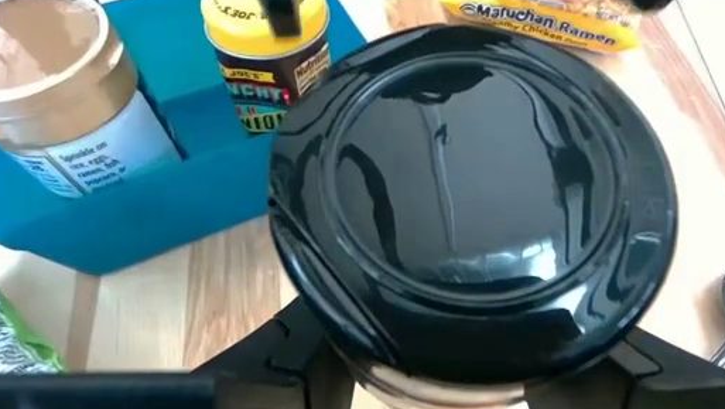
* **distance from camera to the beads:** No beads visible
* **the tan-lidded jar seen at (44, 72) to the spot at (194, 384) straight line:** 16.9cm
